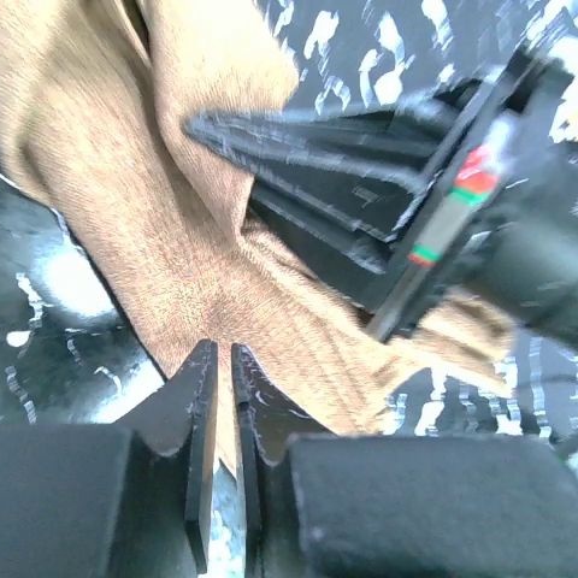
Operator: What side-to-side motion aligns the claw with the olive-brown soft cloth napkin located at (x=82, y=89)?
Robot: 52 millimetres to the left
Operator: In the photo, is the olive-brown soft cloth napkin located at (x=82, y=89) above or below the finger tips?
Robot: Above
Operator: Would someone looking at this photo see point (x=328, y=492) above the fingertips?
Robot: No
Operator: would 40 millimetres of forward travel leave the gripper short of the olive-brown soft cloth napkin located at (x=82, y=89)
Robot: Yes
